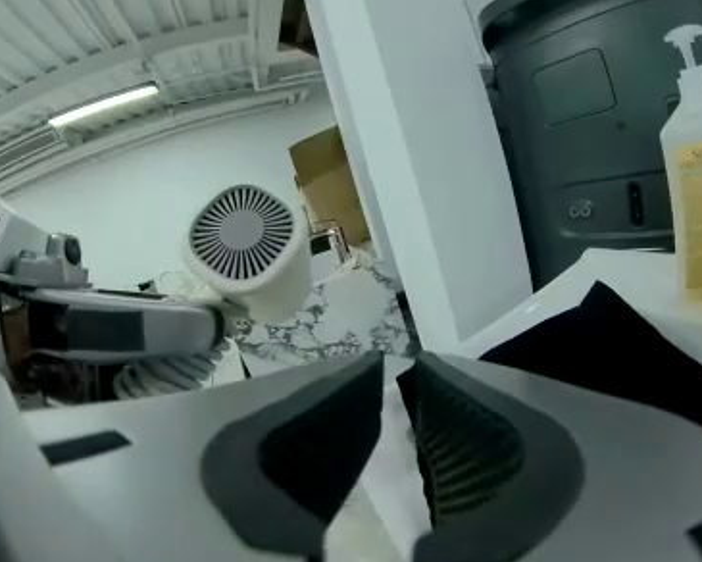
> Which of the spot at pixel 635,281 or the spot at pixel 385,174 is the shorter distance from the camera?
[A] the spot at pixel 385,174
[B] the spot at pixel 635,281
[B] the spot at pixel 635,281
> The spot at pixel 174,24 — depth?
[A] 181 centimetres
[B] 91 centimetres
[A] 181 centimetres
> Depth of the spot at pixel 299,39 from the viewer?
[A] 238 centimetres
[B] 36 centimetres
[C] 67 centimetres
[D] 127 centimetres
[A] 238 centimetres
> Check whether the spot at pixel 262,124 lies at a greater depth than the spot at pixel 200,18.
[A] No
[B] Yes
[B] Yes
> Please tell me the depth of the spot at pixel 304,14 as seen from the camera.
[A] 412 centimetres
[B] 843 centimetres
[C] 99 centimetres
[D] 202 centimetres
[D] 202 centimetres
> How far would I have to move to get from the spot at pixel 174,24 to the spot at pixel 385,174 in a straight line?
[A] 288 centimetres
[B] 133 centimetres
[A] 288 centimetres
